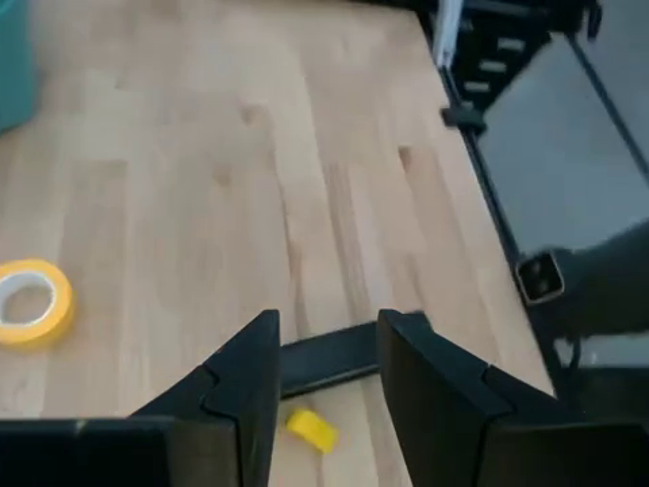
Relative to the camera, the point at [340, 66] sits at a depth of 20.9 inches.
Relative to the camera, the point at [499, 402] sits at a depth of 2.5 inches.
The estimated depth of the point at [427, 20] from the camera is 25.0 inches.
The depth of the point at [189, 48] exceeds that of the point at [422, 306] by 2.5 inches.
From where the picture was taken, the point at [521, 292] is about 17.6 inches away.
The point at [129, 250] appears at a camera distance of 13.7 inches.
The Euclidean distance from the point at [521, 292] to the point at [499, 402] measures 16.5 inches.
